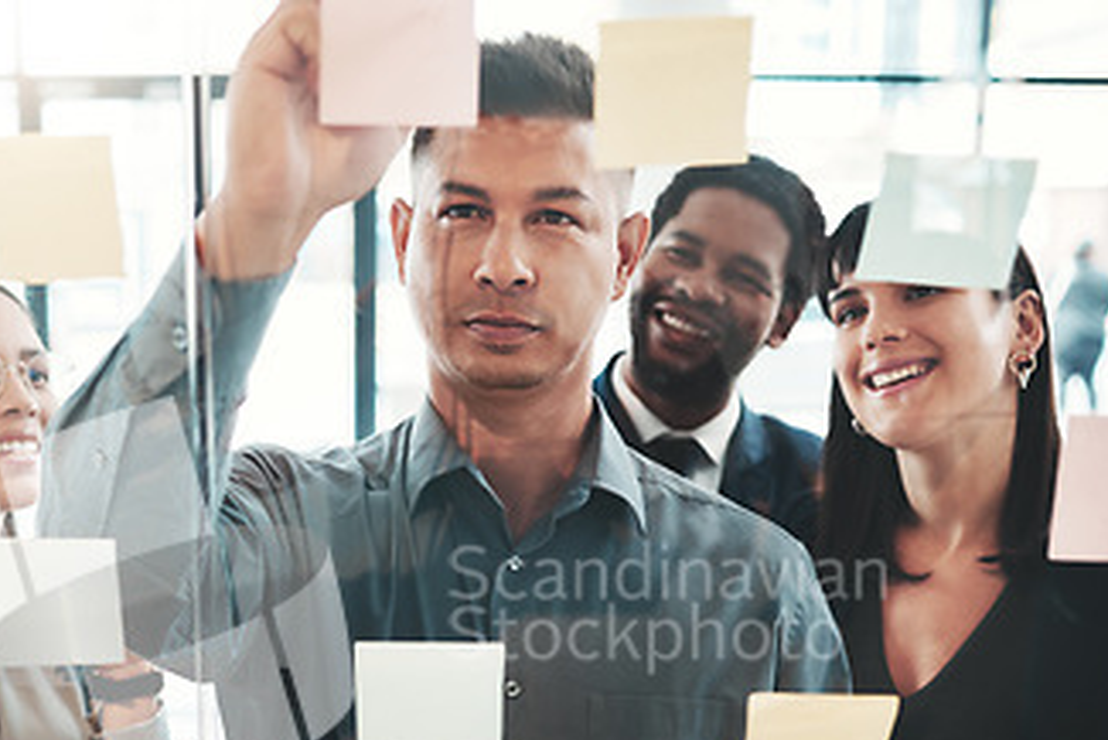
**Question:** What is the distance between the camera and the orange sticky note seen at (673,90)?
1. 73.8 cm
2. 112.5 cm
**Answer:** 2.

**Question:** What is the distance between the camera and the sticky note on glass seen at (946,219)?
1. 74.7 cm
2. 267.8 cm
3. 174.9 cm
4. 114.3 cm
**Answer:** 4.

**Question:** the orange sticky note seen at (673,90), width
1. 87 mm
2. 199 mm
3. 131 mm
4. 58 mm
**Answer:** 1.

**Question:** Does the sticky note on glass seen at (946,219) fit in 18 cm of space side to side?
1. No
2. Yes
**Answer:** 2.

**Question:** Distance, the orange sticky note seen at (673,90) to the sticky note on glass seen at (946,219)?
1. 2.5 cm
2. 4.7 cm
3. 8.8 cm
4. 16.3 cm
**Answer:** 4.

